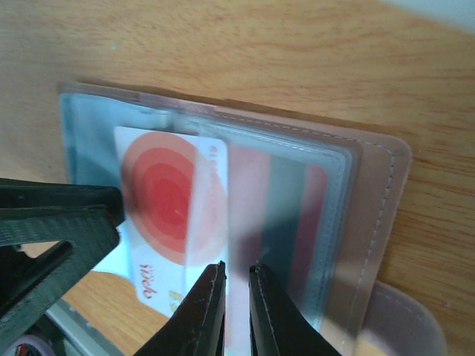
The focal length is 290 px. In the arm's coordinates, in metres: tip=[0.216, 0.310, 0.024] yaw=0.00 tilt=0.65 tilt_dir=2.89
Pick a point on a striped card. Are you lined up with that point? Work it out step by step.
Striped card: at (286, 208)
Spot straight below the gripper: (249, 268)
Error right in the picture ≈ 0.011 m
Error up in the picture ≈ 0.025 m
Picture right, in the arm's axes = (cos(yaw), sin(yaw)) = (cos(0.00), sin(0.00)) = (1.000, 0.000)
Picture up, in the arm's axes = (-sin(yaw), cos(yaw)) = (0.000, 1.000)
Move = error right * picture right + error up * picture up = 0.011 * (1.000, 0.000) + 0.025 * (0.000, 1.000) = (0.011, 0.025) m
Goal = tip + move = (0.216, 0.310) + (0.011, 0.025) = (0.227, 0.335) m
Distance to move = sqrt(0.011^2 + 0.025^2) = 0.027 m
Lined up (within 0.02 m)? 0.027 >= 0.02, so no
